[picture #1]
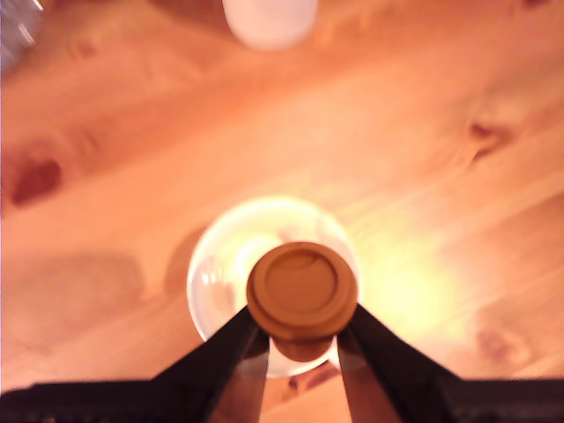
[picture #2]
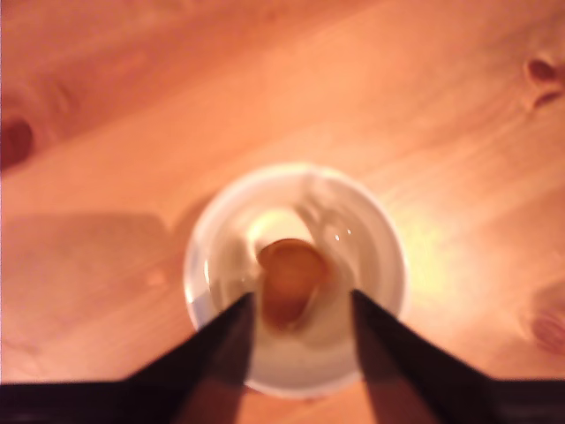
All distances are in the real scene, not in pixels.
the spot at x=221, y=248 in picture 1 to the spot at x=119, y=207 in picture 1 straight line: 0.092m.
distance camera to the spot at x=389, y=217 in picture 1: 0.268m.
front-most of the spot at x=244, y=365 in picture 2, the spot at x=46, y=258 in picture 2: The spot at x=244, y=365 in picture 2.
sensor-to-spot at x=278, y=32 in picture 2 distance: 0.227m.
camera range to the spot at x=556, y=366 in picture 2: 0.215m.
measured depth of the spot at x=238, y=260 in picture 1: 0.250m.
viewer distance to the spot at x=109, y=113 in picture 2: 0.223m.
